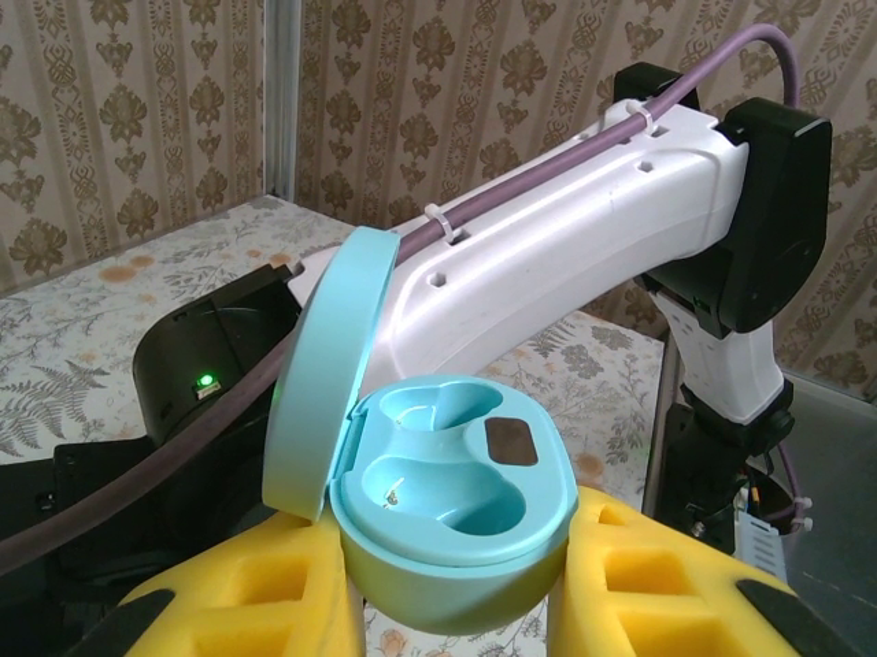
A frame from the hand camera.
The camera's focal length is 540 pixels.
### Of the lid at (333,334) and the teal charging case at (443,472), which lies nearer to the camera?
lid

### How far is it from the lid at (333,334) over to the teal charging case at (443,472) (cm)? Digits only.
3.4

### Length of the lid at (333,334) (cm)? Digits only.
4.5

